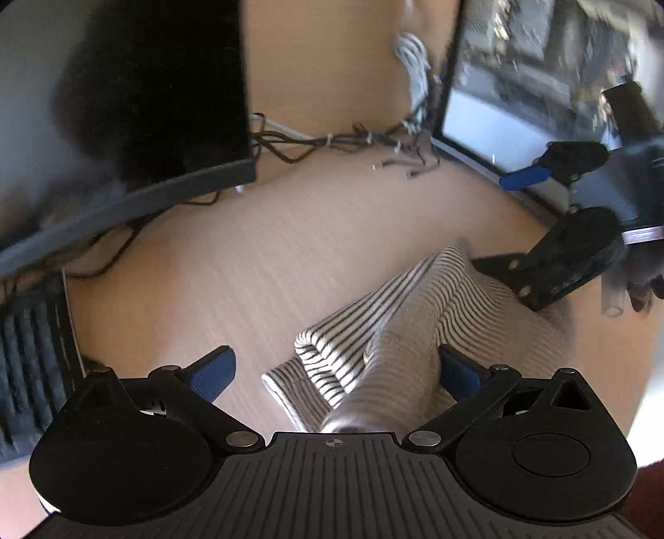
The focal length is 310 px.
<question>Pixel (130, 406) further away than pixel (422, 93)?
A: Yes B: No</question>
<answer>B</answer>
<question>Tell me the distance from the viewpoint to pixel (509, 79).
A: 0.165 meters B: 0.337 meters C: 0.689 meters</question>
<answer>B</answer>
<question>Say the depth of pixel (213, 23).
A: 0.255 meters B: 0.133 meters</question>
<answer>B</answer>
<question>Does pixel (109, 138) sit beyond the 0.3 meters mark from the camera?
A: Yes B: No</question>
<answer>B</answer>
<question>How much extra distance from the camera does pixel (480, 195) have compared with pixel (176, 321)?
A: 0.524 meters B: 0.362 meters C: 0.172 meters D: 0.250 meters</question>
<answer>C</answer>
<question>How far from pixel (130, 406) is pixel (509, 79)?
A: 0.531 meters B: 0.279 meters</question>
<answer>A</answer>
